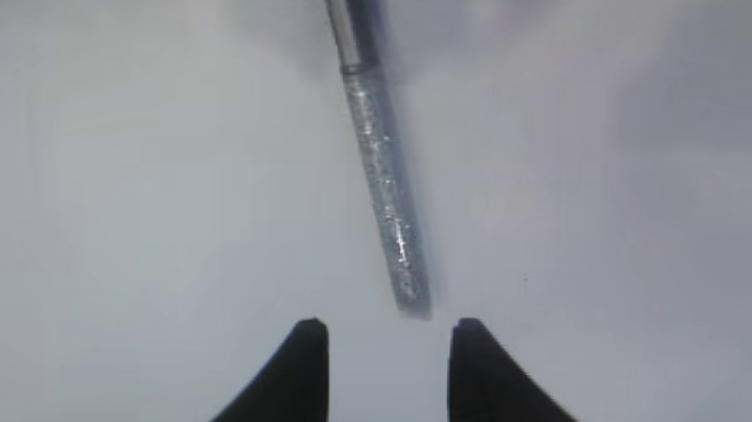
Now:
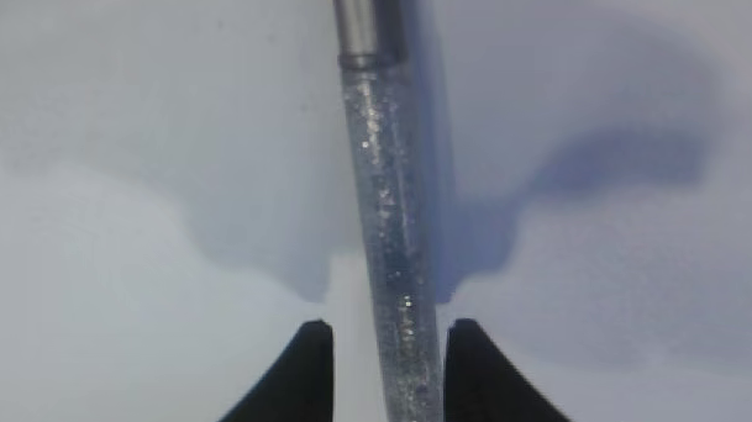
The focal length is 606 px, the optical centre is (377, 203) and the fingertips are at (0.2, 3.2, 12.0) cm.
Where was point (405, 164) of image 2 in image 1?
[383, 125]
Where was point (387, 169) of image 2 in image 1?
[374, 129]
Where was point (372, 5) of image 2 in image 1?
[354, 34]
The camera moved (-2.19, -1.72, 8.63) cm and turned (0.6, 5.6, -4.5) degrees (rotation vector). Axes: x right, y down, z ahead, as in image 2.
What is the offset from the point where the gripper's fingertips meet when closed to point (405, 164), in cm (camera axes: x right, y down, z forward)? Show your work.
Match in image 1: (383, 125)
Lens distortion: small
Without the rotation = (383, 125) rotated by (-0.6, -5.6, 4.5) degrees = (330, 130)
Disparity in x = 330 - 405 = -75 px
Pixels from centre = 330 - 377 = -47 px
Depth = (focal length * move right - pixels from centre * move ahead) / disparity = (606 * (-2.19) - (-47) * 8.63) / (-75) = (-1327.14 - (-405.61)) / (-75) = -921.53 / (-75) = 12.3 cm
Right of the camera = (x - centre x) * depth / focal length = (405 - 377) * 12.3 / 606 = 0.6 cm
Down from the camera = (y - centre y) * depth / focal length = (164 - 203) * 12.3 / 606 = -0.8 cm
Offset = (right, down, depth) - fingertips = (0.6, -0.8, 12.3) - (0.2, 3.2, 12.0) = (0.4, -4.0, 0.3) cm
Between the fingers? no
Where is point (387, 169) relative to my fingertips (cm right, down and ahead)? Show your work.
Match in image 1: (374, 129)
Lens distortion: small
Without the rotation = (374, 129) rotated by (-0.6, -5.6, 4.5) degrees = (320, 133)
Disparity in x = 320 - 387 = -67 px
Pixels from centre = 320 - 377 = -57 px
Depth = (focal length * move right - pixels from centre * move ahead) / disparity = (606 * (-2.19) - (-57) * 8.63) / (-67) = (-1327.14 - (-491.91)) / (-67) = -835.23 / (-67) = 12.5 cm
Right of the camera = (x - centre x) * depth / focal length = (387 - 377) * 12.5 / 606 = 0.2 cm
Down from the camera = (y - centre y) * depth / focal length = (169 - 203) * 12.5 / 606 = -0.7 cm
Offset = (right, down, depth) - fingertips = (0.2, -0.7, 12.5) - (0.2, 3.2, 12.0) = (0.0, -3.9, 0.5) cm
Between the fingers? no
